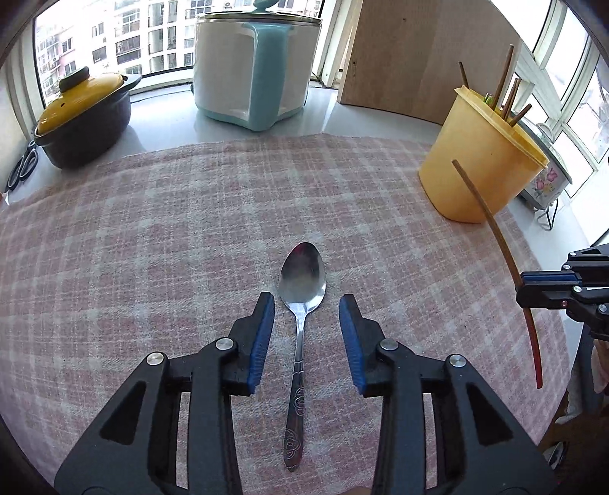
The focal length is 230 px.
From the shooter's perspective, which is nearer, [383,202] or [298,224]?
[298,224]

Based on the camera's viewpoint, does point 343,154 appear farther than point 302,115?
No

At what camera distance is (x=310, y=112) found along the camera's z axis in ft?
1.07

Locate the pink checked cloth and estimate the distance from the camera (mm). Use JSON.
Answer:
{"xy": [152, 248], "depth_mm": 160}

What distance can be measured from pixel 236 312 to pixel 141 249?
96mm

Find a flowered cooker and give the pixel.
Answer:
[544, 183]

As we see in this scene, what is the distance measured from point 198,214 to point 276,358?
13.2 centimetres

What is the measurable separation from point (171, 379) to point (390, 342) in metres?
0.08

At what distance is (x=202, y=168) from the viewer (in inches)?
8.51

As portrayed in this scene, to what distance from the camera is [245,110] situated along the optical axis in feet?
0.78

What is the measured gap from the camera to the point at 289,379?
0.13 meters

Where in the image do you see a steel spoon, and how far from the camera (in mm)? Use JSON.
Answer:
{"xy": [300, 305], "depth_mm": 159}

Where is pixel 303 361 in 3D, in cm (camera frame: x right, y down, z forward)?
(-0.1, 8.0, 14.1)

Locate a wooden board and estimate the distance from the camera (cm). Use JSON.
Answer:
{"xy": [414, 57], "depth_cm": 31.4}

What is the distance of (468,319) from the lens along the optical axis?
0.18 m

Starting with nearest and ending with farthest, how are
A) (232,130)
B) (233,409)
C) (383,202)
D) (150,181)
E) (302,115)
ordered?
(233,409), (150,181), (383,202), (232,130), (302,115)

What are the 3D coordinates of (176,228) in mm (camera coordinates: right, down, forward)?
(-108, -10, 174)

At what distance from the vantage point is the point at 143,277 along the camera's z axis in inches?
5.77

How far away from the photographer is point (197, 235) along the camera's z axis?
6.90 inches

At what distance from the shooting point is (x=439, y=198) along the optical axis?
24.5 cm

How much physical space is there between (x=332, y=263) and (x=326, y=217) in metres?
0.05

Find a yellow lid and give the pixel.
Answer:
(83, 94)
